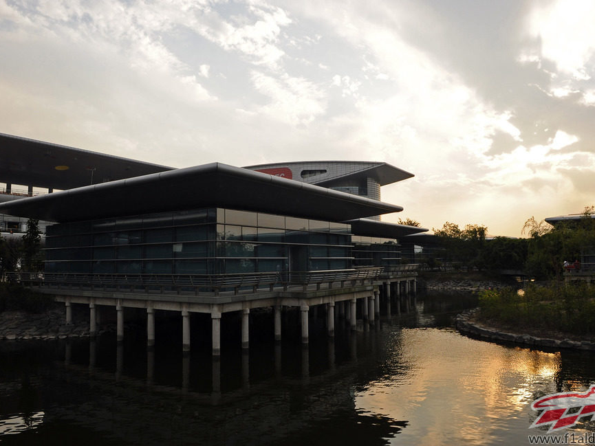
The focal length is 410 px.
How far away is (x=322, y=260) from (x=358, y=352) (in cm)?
1046

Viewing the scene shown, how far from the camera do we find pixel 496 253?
79241 mm

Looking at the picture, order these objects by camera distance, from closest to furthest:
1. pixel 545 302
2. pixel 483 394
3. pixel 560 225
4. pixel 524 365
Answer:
pixel 483 394
pixel 524 365
pixel 545 302
pixel 560 225

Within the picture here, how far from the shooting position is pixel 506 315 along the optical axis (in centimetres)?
2894

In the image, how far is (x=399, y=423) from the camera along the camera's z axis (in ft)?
43.8

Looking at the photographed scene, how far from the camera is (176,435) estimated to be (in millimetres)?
12925

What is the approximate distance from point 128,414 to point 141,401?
1.35 metres

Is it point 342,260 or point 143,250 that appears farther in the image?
point 342,260

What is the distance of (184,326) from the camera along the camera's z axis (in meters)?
23.8

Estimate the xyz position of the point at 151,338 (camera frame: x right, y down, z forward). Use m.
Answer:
(-9.07, 7.20, 25.87)

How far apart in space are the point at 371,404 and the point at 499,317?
18.9 metres

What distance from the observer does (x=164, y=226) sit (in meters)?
28.3

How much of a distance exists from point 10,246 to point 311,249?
32.2m

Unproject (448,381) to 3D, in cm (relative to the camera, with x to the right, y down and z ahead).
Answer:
(646, 681, 1765)

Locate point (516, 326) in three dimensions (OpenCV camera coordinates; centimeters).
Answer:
(1482, 700, 2783)

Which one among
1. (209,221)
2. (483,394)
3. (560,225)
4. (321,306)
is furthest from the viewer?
(560,225)

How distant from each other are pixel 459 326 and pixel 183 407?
76.3ft

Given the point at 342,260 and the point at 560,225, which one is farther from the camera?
the point at 560,225

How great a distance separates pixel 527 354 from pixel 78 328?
98.5ft

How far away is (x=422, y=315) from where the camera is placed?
39.2 m

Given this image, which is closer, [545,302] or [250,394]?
[250,394]

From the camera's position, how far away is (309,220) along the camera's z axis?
3271cm

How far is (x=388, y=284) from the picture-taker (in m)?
51.4
